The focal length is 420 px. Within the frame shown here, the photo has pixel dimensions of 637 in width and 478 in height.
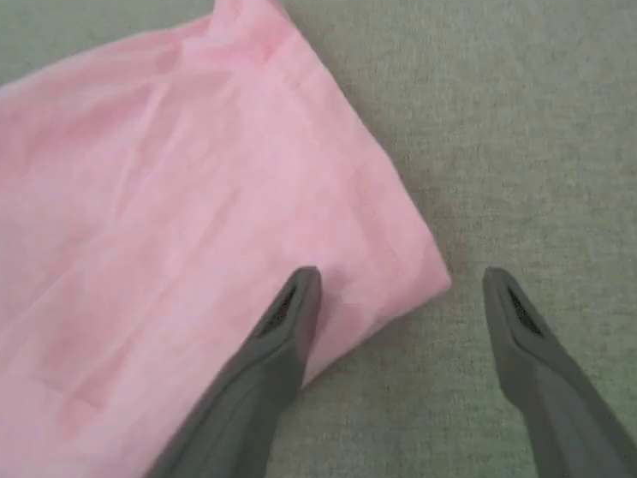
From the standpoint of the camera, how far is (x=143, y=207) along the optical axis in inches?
6.16

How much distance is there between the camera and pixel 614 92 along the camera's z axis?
0.471 feet

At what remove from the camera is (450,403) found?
0.378 feet

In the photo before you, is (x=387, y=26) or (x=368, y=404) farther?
(x=387, y=26)

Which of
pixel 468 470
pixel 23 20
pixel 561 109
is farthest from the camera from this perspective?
pixel 23 20

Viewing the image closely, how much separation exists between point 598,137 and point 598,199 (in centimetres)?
2.7

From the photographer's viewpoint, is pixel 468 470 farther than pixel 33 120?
No

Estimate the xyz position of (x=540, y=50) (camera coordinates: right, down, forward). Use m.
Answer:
(0.093, -0.080, 0.162)

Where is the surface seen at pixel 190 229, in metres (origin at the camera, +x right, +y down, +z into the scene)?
(-0.041, -0.003, 0.147)

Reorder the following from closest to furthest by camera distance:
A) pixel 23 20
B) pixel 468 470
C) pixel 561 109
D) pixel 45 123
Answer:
pixel 468 470, pixel 561 109, pixel 45 123, pixel 23 20

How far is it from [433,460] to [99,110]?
6.65 inches

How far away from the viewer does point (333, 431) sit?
121mm

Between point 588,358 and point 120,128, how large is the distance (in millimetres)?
179

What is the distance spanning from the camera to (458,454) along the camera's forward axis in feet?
0.360

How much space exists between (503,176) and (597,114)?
0.047m

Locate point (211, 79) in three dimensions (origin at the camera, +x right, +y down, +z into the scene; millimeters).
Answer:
(-41, -62, 172)

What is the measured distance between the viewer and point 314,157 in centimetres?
14.2

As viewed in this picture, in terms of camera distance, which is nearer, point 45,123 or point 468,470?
point 468,470

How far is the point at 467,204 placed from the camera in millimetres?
139

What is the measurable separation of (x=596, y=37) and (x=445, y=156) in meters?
0.091

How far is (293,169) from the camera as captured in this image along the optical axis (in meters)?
0.144

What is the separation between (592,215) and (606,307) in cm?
3.1

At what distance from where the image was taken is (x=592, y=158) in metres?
0.134
